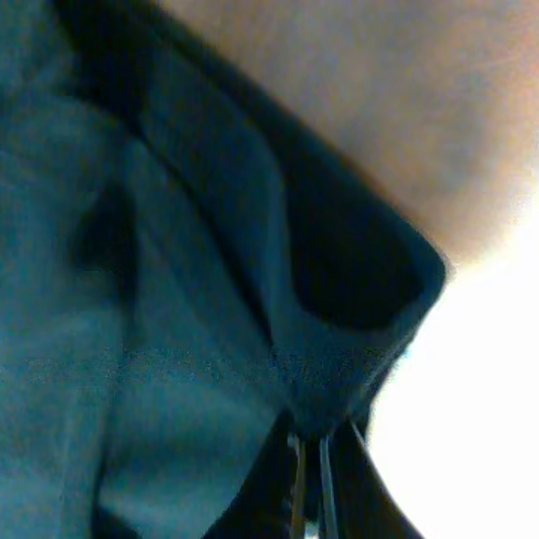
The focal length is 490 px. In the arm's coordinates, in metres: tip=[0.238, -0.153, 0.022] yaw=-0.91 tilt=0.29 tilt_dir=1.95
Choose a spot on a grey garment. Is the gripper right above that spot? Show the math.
Grey garment: at (241, 346)
Going straight down, the gripper lands at: (344, 368)
Gap right in the image ~ -0.027 m
Gap up in the image ~ 0.002 m
Image right, in the arm's axes = (cos(yaw), sin(yaw)) = (cos(-0.91), sin(-0.91)) = (0.614, -0.790)
Image up, in the arm's axes = (-sin(yaw), cos(yaw)) = (0.790, 0.614)
Move = gap right * image right + gap up * image up = -0.027 * (0.614, -0.790) + 0.002 * (0.790, 0.614) = (-0.015, 0.023) m
New position = tip + move = (0.238, -0.153) + (-0.015, 0.023) = (0.223, -0.130) m
Distance to move = sqrt((-0.015)**2 + 0.023**2) = 0.027 m
Lined up (within 0.02 m)? 0.027 >= 0.02, so no
